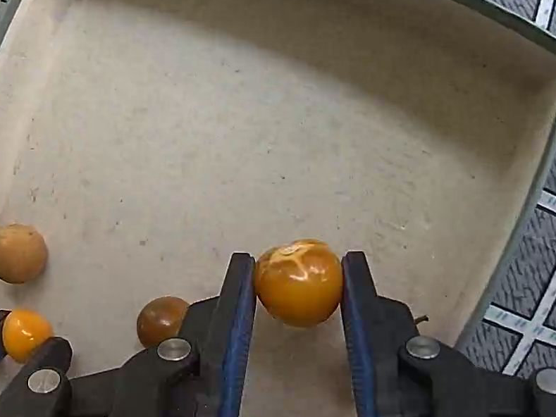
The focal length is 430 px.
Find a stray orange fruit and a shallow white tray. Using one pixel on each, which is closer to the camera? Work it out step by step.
Stray orange fruit: at (299, 279), depth ≈ 11.1 cm
Shallow white tray: at (190, 89), depth ≈ 16.2 cm
Depths: 11.1 < 16.2
Answer: stray orange fruit
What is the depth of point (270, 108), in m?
0.154
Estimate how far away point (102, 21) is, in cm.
17.6
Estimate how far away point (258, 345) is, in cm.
14.7
